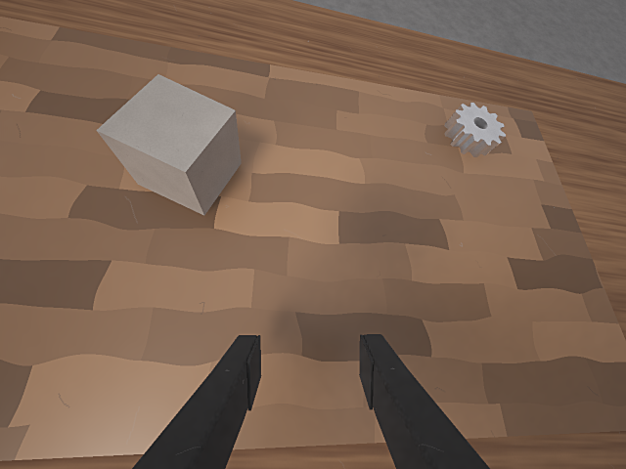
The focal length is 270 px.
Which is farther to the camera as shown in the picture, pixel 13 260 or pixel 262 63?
pixel 262 63

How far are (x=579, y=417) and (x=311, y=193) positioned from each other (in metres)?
0.217

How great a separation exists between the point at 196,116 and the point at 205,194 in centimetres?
4.2

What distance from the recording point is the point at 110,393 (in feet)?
0.414

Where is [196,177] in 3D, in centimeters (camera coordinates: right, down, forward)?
(-6.0, -2.9, 13.7)

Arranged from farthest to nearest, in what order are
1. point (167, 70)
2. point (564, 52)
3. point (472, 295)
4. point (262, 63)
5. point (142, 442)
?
point (564, 52) > point (262, 63) > point (167, 70) > point (472, 295) > point (142, 442)

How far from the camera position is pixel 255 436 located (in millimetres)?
130

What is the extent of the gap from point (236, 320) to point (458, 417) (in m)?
0.136

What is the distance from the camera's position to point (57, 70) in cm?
18.9

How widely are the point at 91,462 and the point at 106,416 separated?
0.058ft

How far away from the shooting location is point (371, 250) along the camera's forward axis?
0.179 metres

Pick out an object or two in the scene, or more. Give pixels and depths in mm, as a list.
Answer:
- cube (176, 143): 131 mm
- gear (472, 135): 219 mm

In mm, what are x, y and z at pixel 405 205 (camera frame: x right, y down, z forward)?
(69, -22, 199)

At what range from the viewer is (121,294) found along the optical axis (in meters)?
0.143

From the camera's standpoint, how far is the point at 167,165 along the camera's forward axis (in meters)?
0.127

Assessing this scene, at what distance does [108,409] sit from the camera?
124mm

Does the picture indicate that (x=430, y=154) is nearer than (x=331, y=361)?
No

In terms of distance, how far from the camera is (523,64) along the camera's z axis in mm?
307
